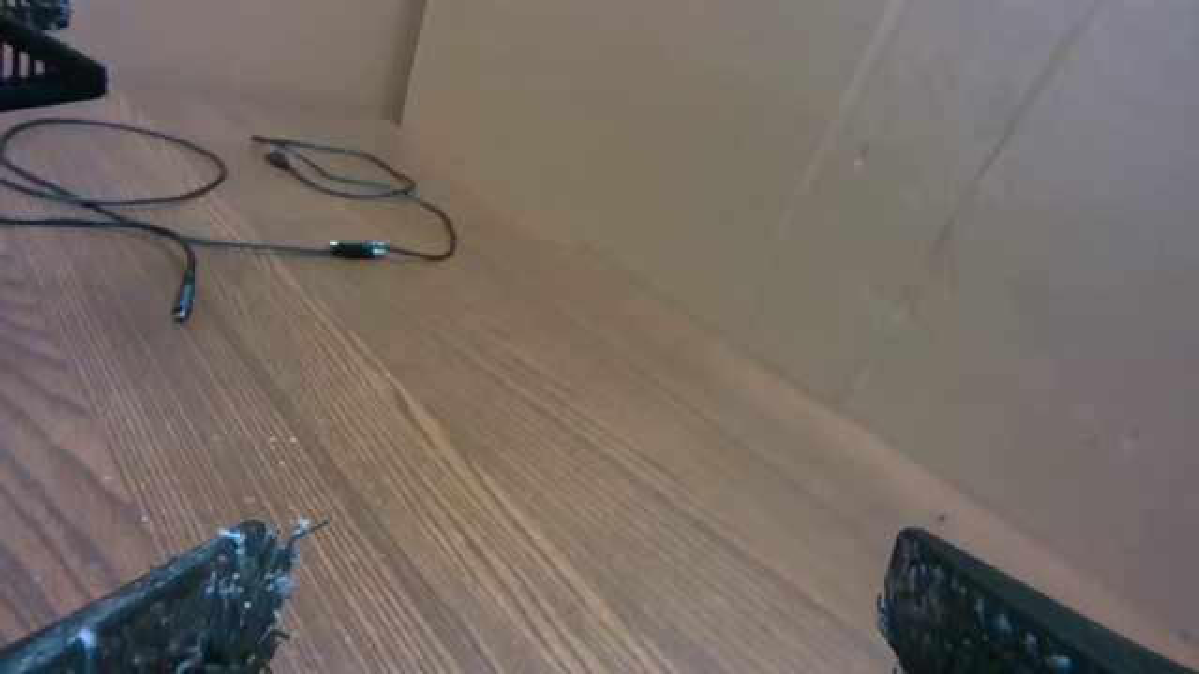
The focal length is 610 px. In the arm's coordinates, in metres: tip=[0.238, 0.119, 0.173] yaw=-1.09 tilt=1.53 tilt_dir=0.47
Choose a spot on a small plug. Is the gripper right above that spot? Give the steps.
Small plug: pixel (184, 298)
Spot straight below the gripper: below the picture
Error right in the picture ≈ -0.235 m
Error up in the picture ≈ 0.303 m
Picture right, in the arm's axes = (cos(yaw), sin(yaw)) = (cos(-1.09), sin(-1.09)) = (0.462, -0.887)
Picture up, in the arm's axes = (-sin(yaw), cos(yaw)) = (0.887, 0.462)
Move = error right × picture right + error up × picture up = -0.235 × (0.462, -0.887) + 0.303 × (0.887, 0.462) = (0.160, 0.348) m
Goal = tip + move = (0.238, 0.119) + (0.160, 0.348) = (0.398, 0.467) m
Length of the move = √(0.160² + 0.348²) = 0.383 m
Lined up (within 0.02 m)? 0.383 ≥ 0.02, so no
